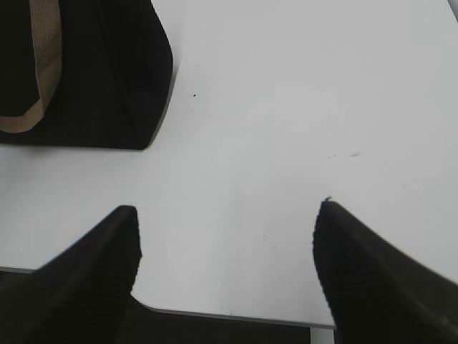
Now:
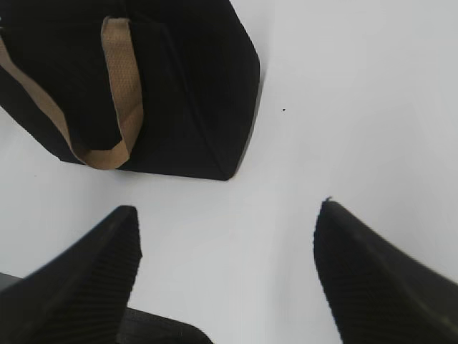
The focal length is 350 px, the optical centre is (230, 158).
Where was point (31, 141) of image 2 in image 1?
out of view
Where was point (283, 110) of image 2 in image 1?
[194, 95]
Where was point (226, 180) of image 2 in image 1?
[141, 149]
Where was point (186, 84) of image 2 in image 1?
[106, 35]
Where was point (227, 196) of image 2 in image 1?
[141, 163]
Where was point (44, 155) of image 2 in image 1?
out of view
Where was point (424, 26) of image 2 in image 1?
[304, 38]
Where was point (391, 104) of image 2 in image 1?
[281, 90]
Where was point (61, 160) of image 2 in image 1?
out of view
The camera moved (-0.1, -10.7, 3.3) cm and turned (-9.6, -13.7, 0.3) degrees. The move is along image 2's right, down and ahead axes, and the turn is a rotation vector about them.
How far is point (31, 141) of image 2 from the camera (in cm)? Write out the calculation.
In image 1: out of view, so can't triangulate
Estimated depth ~ 50.9 cm
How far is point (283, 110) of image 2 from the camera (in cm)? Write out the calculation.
In image 1: (194, 95)
Lens distortion: small
Corrected for the turn = (194, 95) rotated by (9.6, 13.7, -0.3) degrees = (278, 31)
Parallax in y = 31 - 110 = -79 px
Pixels from centre = 31 - 158 = -127 px
Depth = (focal length * move down - pixels from centre * move ahead) / parallax = (350 * (-10.7) - (-127) * 3.3) / (-79) = (-3745 - (-419.1)) / (-79) = -3325.9 / (-79) = 42.1 cm
